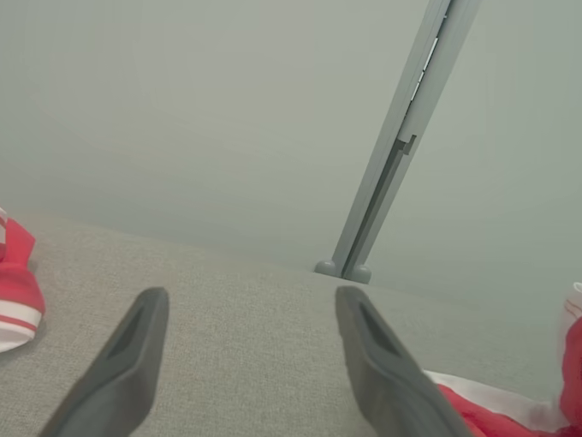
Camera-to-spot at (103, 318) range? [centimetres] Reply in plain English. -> It's roughly 31 cm from the lens.
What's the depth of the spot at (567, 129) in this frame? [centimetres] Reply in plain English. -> It's 76 cm away.
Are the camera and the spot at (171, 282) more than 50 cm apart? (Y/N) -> N
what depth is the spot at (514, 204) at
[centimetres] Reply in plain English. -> About 81 cm.
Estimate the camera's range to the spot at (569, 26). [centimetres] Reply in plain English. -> 69 cm.
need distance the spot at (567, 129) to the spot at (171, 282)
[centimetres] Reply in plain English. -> 72 cm
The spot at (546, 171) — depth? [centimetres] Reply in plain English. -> Maybe 78 cm.
